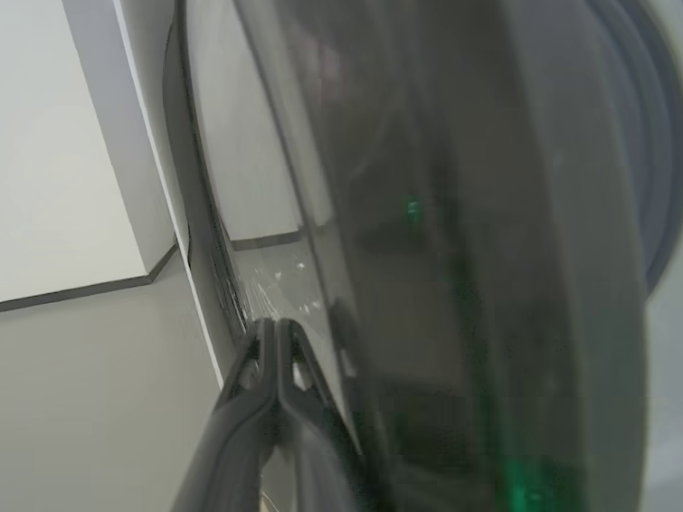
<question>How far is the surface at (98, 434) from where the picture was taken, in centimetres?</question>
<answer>Estimated at 76.3 centimetres.</answer>
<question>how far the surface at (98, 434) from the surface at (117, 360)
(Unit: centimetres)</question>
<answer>I get 26.8 centimetres.</answer>
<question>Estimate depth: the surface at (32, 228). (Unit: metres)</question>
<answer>Close to 1.275 metres.</answer>
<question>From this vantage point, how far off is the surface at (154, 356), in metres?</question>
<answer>1.002 metres, roughly.</answer>
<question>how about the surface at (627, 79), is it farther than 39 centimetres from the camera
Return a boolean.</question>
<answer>False</answer>
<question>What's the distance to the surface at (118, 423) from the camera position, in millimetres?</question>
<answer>About 788 millimetres from the camera.</answer>
